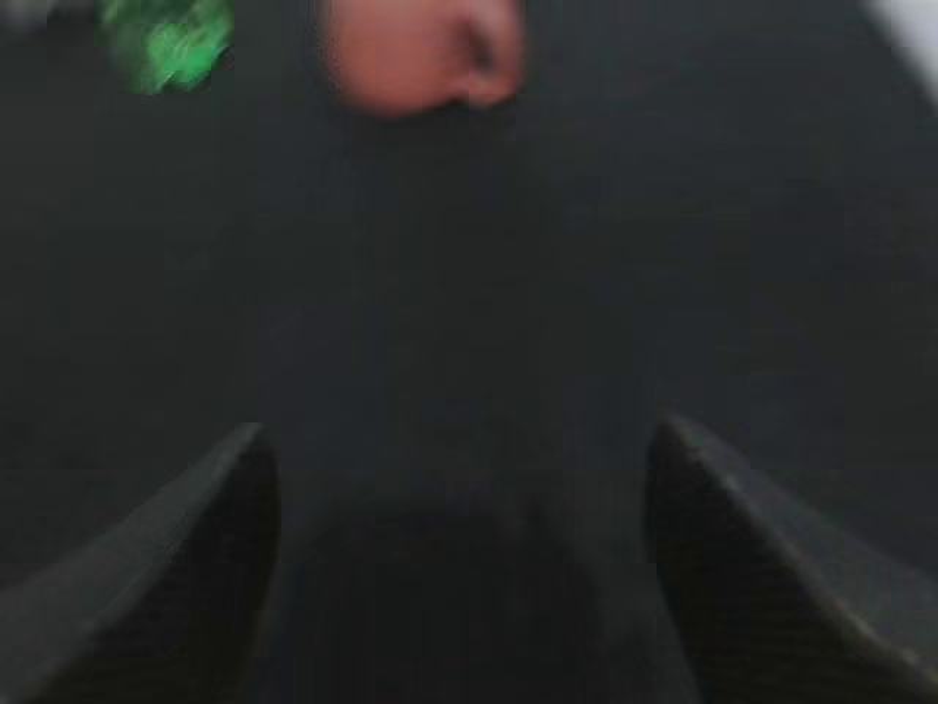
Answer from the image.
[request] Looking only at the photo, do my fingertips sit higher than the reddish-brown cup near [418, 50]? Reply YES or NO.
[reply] NO
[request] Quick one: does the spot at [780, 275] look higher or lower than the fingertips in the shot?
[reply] higher
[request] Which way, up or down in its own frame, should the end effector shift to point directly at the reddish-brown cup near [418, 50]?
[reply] up
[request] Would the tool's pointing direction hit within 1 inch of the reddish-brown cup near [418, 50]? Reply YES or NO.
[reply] NO
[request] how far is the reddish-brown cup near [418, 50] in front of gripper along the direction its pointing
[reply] 222 millimeters
